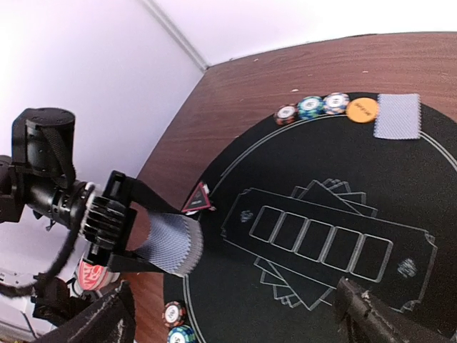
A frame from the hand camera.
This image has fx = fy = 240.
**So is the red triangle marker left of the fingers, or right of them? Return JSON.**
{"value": "left"}

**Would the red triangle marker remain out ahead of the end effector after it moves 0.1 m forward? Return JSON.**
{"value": true}

